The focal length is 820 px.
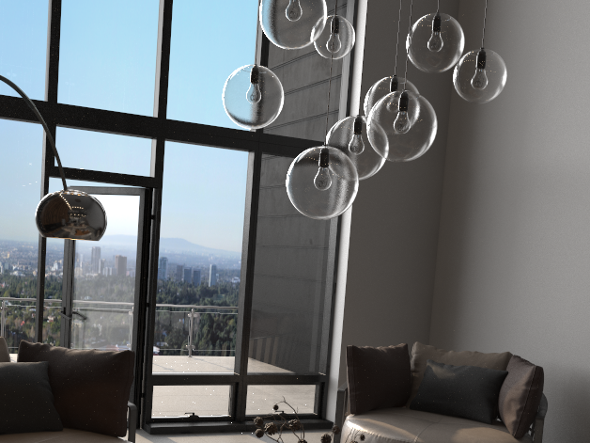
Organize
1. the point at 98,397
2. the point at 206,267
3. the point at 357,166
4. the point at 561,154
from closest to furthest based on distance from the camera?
the point at 357,166 → the point at 98,397 → the point at 561,154 → the point at 206,267

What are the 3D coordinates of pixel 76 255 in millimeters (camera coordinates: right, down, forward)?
(-1869, 289, 7016)

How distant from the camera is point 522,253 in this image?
22.1ft

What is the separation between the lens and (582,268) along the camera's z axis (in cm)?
616

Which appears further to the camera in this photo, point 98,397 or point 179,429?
point 179,429

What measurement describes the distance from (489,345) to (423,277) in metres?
0.99

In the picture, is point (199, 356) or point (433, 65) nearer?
point (433, 65)

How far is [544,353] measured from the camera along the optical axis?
6.38 m

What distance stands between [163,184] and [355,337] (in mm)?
2147

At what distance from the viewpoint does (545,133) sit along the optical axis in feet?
21.9

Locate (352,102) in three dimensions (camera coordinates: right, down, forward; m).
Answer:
(0.50, -1.02, 7.44)

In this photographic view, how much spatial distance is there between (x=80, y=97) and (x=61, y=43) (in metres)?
0.40

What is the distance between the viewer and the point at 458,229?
747 cm

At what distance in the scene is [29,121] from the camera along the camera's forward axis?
20.5 feet

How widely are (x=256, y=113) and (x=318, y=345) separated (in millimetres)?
4525

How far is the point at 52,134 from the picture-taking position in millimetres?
6268

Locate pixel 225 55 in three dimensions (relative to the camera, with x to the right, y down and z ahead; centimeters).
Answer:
(-58, -134, 704)

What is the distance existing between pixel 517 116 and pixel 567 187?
874 millimetres

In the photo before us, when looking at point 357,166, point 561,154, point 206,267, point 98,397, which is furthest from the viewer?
point 206,267

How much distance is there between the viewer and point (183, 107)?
6869 mm

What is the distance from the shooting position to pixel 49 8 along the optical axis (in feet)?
20.9

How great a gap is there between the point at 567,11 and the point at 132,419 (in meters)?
4.49

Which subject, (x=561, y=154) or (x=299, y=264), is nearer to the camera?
(x=561, y=154)
